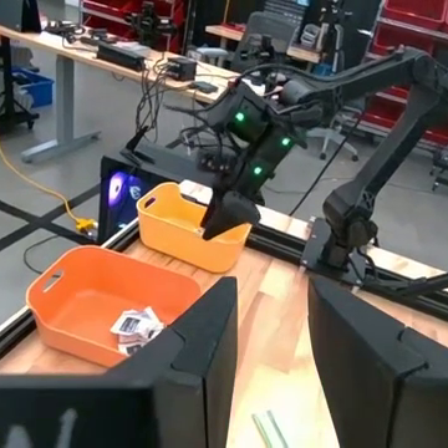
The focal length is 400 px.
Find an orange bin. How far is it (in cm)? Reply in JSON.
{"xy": [98, 284], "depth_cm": 60.8}
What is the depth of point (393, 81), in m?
0.602
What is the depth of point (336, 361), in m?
0.083
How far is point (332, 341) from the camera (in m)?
0.085
